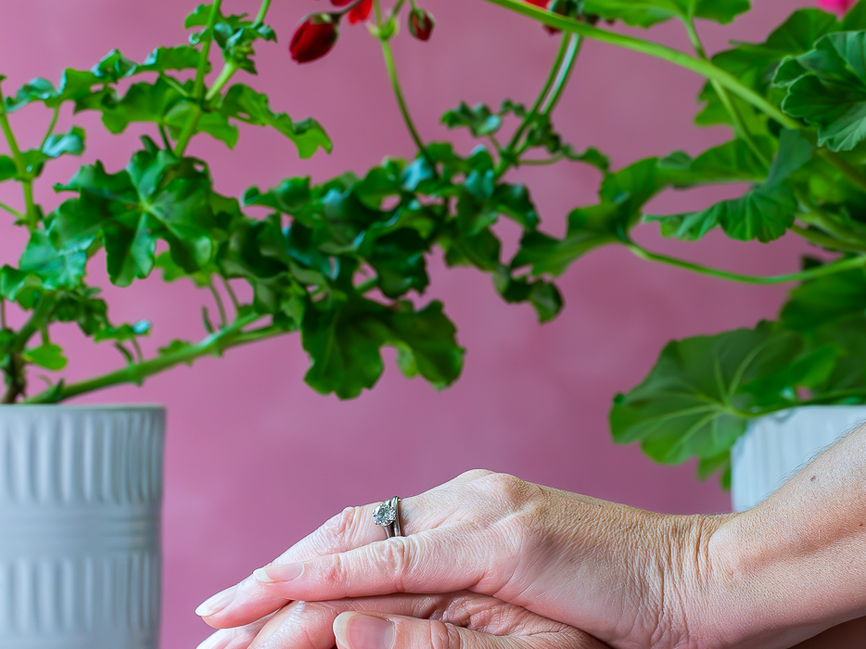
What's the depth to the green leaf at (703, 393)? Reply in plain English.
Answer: Looks like 0.790 m.
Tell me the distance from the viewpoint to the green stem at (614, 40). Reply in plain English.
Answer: I'd estimate 0.727 m.
